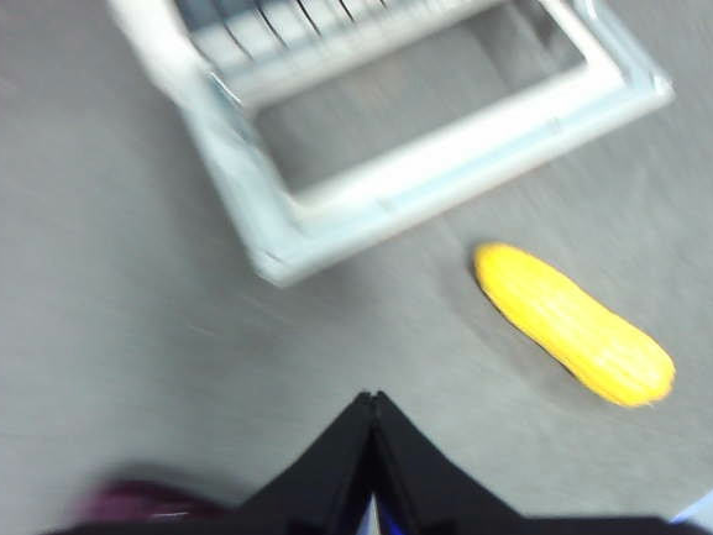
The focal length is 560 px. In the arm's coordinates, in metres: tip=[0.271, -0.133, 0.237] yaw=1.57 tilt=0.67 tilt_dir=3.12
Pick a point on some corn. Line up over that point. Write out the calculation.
Corn: pixel (572, 324)
Where the gripper would land: (367, 461)
Offset right in the image ≈ 0.119 m
Offset up in the image ≈ 0.075 m
Image right, in the arm's axes = (cos(yaw), sin(yaw)) = (cos(1.57), sin(1.57)) = (0.001, 1.000)
Image up, in the arm's axes = (-sin(yaw), cos(yaw)) = (-1.000, 0.001)
Move = offset right · image right + offset up · image up = 0.119 · (0.001, 1.000) + 0.075 · (-1.000, 0.001) = (-0.075, 0.119) m
Goal = tip + move = (0.271, -0.133) + (-0.075, 0.119) = (0.196, -0.014) m
Length of the move = √((-0.075)² + 0.119²) = 0.141 m
Lined up before moving (within 0.02 m)? 0.141 ≥ 0.02, so no
